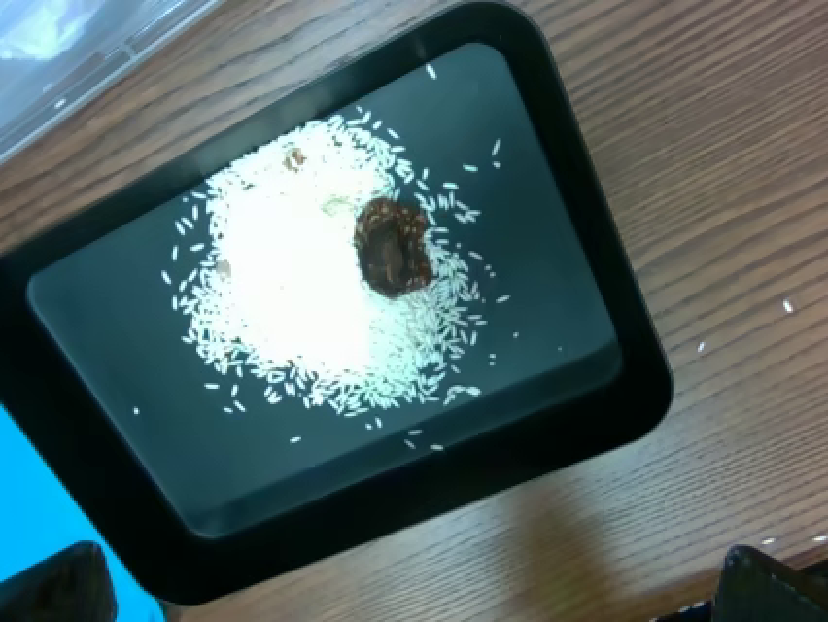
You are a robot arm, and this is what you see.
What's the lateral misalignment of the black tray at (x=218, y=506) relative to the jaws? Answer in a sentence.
The off-center distance of the black tray from the gripper centerline is 11 centimeters left.
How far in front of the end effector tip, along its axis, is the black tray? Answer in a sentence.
The along-axis distance from the fingertips to the black tray works out to 20 centimeters.
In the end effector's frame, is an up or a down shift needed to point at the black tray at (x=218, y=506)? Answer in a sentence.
For pointing at the black tray at (x=218, y=506), the required vertical shift in the gripper frame is down.
